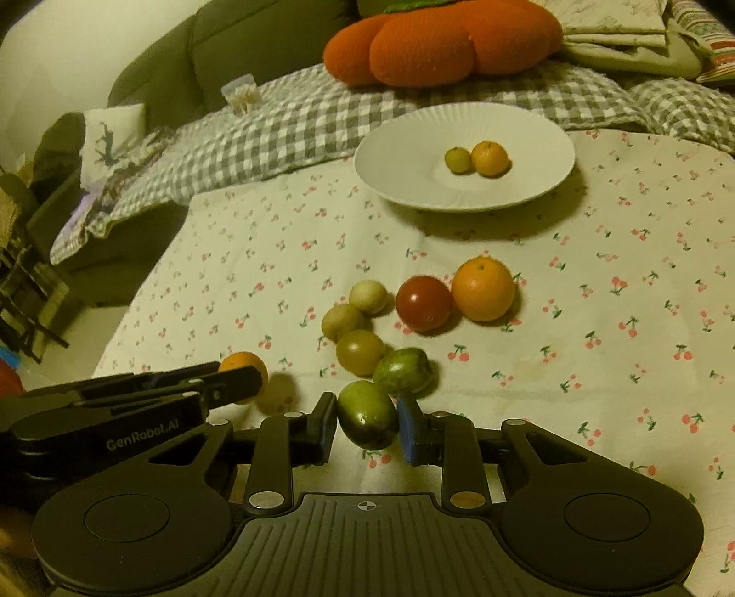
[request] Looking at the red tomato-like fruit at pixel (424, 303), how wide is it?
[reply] The breadth of the red tomato-like fruit at pixel (424, 303) is about 36 millimeters.
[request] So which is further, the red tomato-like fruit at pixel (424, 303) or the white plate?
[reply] Measured from the camera, the farther of the red tomato-like fruit at pixel (424, 303) and the white plate is the white plate.
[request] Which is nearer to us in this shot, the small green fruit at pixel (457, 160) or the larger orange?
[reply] Between the small green fruit at pixel (457, 160) and the larger orange, the one that comes first in depth is the larger orange.
